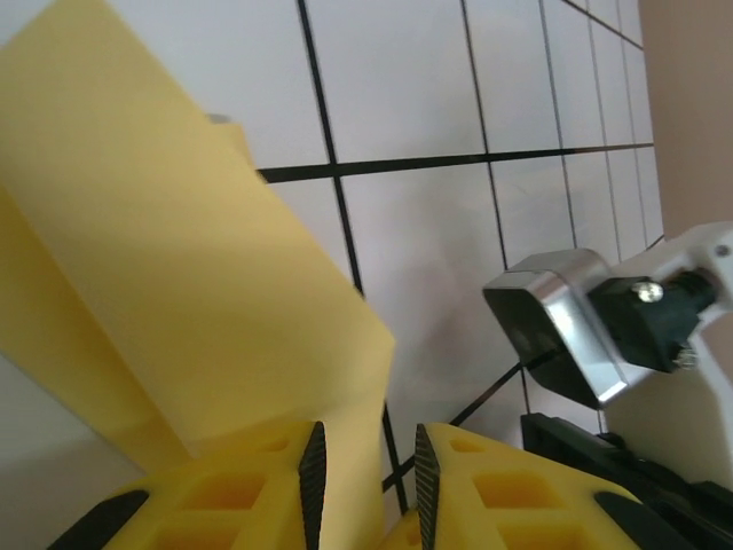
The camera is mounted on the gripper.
### Quick one: depth of the surface at [173, 269] (centimetres)? Answer in JSON.
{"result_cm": 9.3}

### Looking at this photo, would you say the surface at [372, 148] is nearer to the camera than the surface at [723, 193]? Answer in JSON.
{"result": true}

### Distance, the surface at [77, 264] to the surface at [723, 193] (centimetres)? Answer in JSON.
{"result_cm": 62.9}

### Pick the nearer of the surface at [77, 264] and the surface at [709, 197]. Answer in JSON.
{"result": "surface at [77, 264]"}

